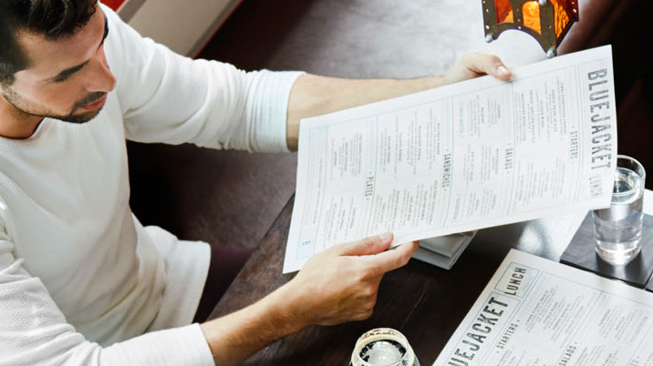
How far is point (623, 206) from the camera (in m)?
2.35
